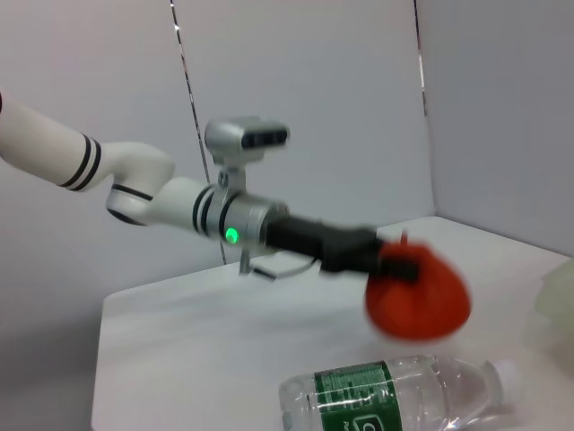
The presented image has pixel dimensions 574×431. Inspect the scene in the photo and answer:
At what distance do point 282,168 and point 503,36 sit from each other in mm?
382

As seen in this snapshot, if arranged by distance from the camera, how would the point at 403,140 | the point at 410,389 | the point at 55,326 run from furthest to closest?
the point at 403,140, the point at 55,326, the point at 410,389

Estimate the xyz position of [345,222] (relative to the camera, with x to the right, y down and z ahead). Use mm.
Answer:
(94, 10, 965)

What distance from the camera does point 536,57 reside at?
27.29 inches

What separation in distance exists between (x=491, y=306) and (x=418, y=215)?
0.423 meters

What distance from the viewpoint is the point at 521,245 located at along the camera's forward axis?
0.785 meters

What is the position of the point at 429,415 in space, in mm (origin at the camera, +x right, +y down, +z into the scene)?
(95, 139, 383)

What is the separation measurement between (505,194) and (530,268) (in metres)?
0.157

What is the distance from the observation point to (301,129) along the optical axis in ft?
2.970

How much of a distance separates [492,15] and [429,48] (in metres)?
0.176

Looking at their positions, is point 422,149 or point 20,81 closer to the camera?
point 20,81

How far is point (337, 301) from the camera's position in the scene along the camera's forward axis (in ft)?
2.239

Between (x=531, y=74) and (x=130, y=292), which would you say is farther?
(x=130, y=292)

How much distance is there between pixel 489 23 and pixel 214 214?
495 mm

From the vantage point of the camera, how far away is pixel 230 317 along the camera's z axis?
682mm

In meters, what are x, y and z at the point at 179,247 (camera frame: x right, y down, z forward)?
(-0.183, 0.050, 0.880)

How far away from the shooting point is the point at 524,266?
0.705 m

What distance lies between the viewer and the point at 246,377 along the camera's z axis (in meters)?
0.531

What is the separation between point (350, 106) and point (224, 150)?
0.463m

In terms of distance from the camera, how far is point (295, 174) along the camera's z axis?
91.7cm

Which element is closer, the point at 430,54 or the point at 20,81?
the point at 20,81

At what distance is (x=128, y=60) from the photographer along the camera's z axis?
798 millimetres

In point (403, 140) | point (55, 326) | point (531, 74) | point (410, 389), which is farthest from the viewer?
point (403, 140)
